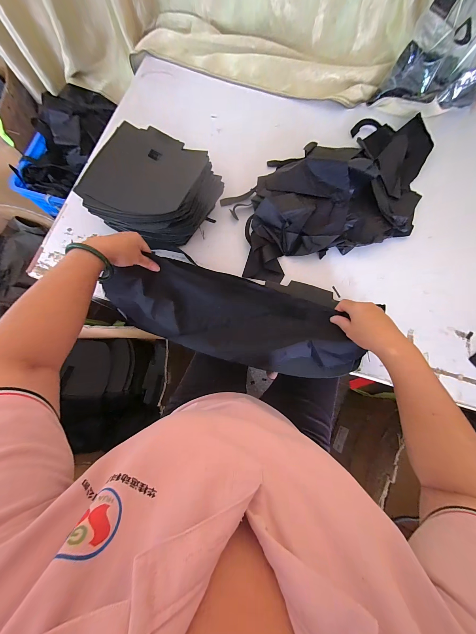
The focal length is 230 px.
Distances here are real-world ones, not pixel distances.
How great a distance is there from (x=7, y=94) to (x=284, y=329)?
1.38m

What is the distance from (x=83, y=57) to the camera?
75.2 cm

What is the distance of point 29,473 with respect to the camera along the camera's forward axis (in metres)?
0.18

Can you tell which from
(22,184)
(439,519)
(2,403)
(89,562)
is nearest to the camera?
(89,562)

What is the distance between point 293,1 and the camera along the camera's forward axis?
58.5 centimetres

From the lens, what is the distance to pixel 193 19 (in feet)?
2.14

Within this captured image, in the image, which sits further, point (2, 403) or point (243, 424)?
point (243, 424)

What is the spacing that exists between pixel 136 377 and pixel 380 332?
2.762ft

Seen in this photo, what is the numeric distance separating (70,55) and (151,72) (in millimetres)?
358

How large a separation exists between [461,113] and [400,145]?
0.25 m

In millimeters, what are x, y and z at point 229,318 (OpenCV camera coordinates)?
(-17, 4, 487)

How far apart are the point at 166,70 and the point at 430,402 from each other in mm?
1017

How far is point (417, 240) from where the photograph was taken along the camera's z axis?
0.52m

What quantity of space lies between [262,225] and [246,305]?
0.19 metres

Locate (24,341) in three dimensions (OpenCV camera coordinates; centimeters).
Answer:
(-24.7, 2.9, 26.2)

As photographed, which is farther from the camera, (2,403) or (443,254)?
(443,254)

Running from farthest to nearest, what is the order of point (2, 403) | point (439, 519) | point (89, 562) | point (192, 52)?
point (192, 52), point (439, 519), point (2, 403), point (89, 562)

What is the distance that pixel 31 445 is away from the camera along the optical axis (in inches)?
7.59

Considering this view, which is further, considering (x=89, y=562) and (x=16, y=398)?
(x=16, y=398)

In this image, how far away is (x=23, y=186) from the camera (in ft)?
2.50

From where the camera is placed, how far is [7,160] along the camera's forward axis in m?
0.98

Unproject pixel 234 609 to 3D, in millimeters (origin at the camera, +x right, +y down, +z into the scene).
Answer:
(-2, 175, 135)

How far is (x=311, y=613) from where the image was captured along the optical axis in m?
0.13
